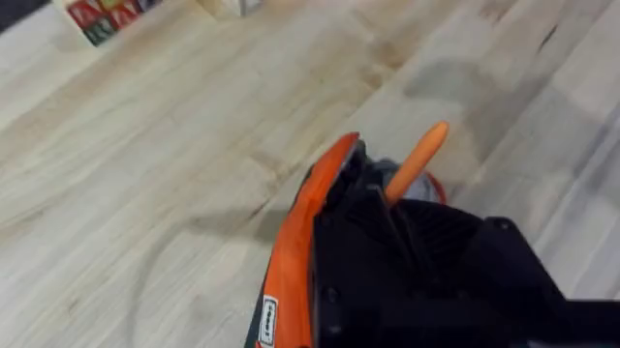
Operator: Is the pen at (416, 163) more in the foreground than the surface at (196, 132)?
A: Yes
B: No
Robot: A
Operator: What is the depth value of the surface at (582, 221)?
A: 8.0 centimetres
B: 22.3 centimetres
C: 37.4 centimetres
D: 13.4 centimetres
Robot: C
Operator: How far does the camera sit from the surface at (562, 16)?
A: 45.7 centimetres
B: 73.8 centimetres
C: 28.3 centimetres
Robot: A
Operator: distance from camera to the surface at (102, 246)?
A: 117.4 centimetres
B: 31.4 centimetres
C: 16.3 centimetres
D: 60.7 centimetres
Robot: B
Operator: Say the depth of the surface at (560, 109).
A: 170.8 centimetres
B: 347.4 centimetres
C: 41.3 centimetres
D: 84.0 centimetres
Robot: C
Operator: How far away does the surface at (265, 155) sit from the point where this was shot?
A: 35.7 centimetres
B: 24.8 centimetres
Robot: A
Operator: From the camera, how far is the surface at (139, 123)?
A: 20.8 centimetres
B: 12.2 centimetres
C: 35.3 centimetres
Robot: C
